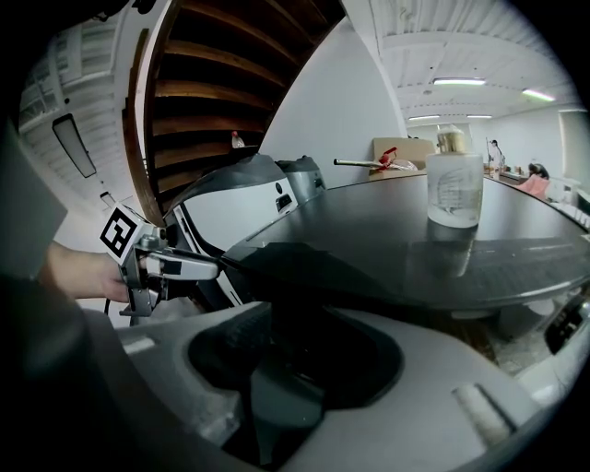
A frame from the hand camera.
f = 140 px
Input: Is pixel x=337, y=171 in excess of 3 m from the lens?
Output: no
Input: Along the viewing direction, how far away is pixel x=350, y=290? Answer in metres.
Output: 0.095
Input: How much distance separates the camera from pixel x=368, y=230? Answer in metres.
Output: 0.142
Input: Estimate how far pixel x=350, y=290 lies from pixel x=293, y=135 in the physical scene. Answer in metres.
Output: 1.719
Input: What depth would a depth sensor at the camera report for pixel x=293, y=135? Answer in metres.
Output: 1.359
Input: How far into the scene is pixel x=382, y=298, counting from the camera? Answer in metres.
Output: 0.080
